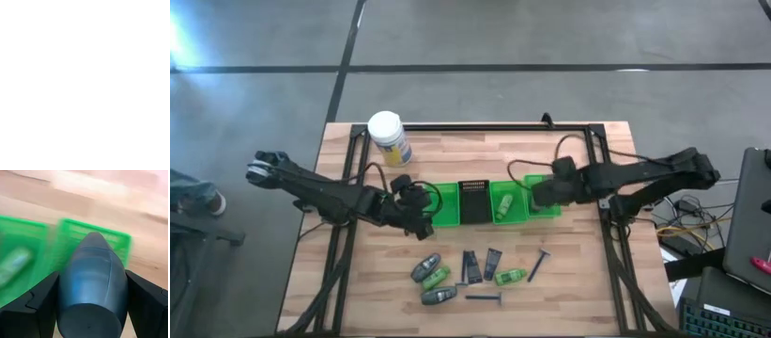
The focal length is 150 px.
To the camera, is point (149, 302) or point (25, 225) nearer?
point (149, 302)

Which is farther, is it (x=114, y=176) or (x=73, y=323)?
(x=114, y=176)

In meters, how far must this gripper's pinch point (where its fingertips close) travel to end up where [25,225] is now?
0.176

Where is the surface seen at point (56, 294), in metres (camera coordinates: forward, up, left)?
(0.085, -0.023, 0.016)

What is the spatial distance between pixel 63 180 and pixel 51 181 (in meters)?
0.025

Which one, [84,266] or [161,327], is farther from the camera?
[84,266]

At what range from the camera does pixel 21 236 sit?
11.01 inches

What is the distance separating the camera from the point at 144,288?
3.01 inches

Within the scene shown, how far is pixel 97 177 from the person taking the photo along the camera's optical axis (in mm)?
309

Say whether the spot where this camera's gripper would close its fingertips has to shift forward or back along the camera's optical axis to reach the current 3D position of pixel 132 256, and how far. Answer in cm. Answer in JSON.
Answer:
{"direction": "forward", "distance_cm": 16.9}

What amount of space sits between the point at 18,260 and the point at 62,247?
7.7cm

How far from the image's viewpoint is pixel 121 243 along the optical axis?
0.251m

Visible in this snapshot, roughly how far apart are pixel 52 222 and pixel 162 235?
0.207 m

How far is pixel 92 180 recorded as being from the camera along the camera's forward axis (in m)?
0.308

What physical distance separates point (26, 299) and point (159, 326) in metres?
0.057

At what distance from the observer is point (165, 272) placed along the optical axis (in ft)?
0.894

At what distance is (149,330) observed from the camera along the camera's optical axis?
0.072m

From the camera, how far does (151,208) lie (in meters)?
0.296

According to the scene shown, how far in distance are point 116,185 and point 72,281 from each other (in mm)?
282

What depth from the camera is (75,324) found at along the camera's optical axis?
74 mm

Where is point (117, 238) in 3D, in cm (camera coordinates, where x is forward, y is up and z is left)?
(25.5, 2.5, -5.6)

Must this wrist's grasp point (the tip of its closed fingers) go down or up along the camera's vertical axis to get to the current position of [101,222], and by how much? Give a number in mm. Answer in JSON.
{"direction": "up", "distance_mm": 79}

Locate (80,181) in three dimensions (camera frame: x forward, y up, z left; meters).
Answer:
(0.307, 0.146, 0.008)

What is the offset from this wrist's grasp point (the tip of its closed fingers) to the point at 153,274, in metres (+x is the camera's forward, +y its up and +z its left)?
(0.163, -0.018, -0.116)

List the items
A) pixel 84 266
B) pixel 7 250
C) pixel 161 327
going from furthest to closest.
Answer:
pixel 7 250 → pixel 84 266 → pixel 161 327

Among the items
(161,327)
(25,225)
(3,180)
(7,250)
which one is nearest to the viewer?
(161,327)

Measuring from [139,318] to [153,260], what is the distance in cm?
22.1
